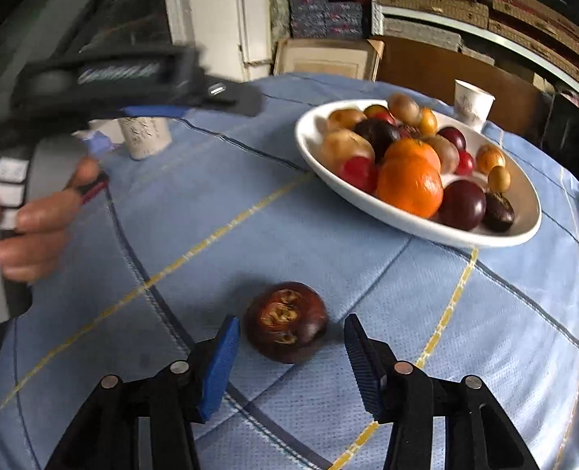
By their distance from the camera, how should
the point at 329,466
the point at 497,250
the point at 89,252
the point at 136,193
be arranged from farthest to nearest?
the point at 136,193, the point at 89,252, the point at 497,250, the point at 329,466

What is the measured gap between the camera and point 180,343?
12.4cm

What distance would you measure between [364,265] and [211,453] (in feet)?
0.46

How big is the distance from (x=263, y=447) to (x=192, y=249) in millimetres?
138

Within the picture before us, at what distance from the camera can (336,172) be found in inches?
7.50

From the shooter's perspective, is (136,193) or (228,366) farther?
(136,193)

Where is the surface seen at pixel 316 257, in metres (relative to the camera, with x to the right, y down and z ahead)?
(0.018, 0.015, 0.160)

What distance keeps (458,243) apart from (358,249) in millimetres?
68

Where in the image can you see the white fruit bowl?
(529, 220)

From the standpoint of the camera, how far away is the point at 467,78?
738mm

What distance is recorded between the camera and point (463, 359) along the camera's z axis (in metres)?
0.10

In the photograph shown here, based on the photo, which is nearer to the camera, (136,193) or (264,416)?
(264,416)

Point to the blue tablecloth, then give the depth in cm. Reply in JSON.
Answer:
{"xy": [251, 207], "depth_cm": 19.9}

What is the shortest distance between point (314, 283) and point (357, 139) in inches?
4.85

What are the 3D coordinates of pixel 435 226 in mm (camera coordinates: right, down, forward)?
(82, -6, 123)

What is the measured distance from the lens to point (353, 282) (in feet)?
0.48

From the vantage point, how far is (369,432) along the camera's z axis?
0.282 ft

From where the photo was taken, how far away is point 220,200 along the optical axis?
209 millimetres

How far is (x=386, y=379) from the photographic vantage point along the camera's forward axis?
0.07 meters

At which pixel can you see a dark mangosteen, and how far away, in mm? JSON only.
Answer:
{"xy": [286, 322], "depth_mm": 105}
